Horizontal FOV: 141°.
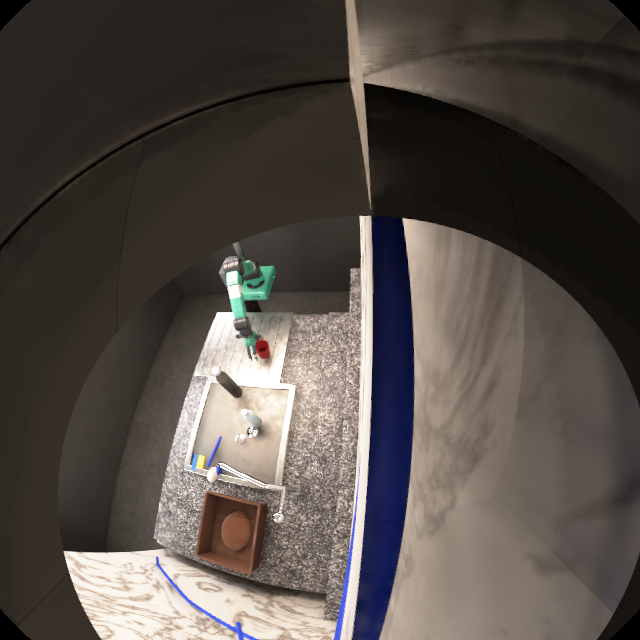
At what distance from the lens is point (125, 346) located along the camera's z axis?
7.541 ft

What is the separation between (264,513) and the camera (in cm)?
97.4

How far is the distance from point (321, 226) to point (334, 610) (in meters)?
2.743

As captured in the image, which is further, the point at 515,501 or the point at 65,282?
the point at 515,501

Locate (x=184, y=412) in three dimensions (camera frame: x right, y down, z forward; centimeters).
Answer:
(-86.7, 59.2, 143.6)

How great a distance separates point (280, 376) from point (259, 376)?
0.129m

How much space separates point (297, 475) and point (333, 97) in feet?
4.438

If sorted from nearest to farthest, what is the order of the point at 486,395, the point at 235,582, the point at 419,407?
the point at 486,395 → the point at 419,407 → the point at 235,582

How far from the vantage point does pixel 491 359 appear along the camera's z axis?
0.083 m

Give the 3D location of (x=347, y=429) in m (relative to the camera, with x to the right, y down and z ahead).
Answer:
(0.124, 0.495, 1.101)

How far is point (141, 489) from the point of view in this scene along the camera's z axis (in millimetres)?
1795

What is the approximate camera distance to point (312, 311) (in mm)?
2931

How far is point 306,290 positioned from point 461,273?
3.020 m

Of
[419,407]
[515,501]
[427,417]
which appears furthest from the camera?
[419,407]

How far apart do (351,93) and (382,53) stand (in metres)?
0.039

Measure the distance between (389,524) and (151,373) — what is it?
3390 mm

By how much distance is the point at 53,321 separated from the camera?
0.66 inches

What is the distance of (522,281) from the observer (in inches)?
2.43

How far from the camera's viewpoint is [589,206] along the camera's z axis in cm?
1.9

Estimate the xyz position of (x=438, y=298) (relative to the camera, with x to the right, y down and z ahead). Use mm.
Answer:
(77, -14, 156)

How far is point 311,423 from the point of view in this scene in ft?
4.212

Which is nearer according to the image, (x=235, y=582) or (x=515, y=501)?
(x=515, y=501)

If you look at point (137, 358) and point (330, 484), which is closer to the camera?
point (330, 484)
